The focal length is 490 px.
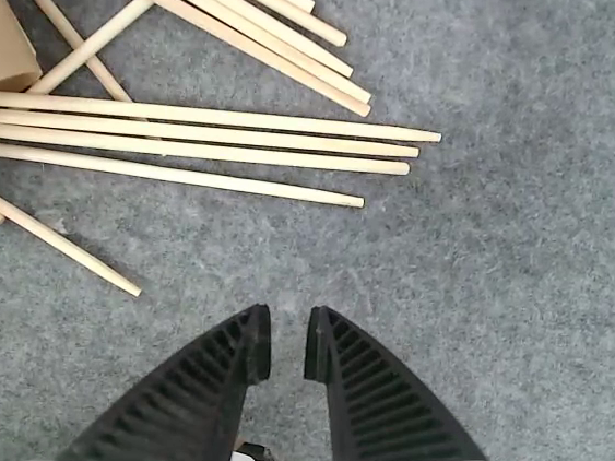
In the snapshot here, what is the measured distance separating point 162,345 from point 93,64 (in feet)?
0.417

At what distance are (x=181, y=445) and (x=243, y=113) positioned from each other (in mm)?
160

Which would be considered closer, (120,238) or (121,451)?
(121,451)

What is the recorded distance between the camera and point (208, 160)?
220 millimetres

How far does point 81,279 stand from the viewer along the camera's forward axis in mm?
223

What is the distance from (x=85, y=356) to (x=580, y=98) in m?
0.260

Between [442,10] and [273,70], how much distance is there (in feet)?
0.262

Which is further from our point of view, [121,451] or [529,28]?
[529,28]

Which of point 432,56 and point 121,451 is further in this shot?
point 432,56

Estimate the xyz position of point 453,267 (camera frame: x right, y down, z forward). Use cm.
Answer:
(7.1, 1.8, 23.9)

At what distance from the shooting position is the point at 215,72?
216 mm

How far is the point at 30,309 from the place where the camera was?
0.223 metres

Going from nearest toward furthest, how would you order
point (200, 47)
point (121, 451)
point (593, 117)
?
point (121, 451) → point (200, 47) → point (593, 117)

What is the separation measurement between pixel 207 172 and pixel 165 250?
1.60 inches

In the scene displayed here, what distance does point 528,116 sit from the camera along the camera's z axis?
23.2 centimetres

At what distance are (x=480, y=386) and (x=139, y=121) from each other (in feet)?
0.677

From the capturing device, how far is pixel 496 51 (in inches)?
8.92

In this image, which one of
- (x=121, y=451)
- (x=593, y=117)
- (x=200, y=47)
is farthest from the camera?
(x=593, y=117)

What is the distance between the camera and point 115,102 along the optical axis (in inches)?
8.27

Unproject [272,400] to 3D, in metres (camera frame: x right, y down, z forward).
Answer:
(-0.017, 0.082, 0.237)

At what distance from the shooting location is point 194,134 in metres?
0.215

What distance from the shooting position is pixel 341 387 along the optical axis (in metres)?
0.101

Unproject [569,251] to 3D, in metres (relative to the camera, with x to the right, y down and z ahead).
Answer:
(0.129, 0.011, 0.243)
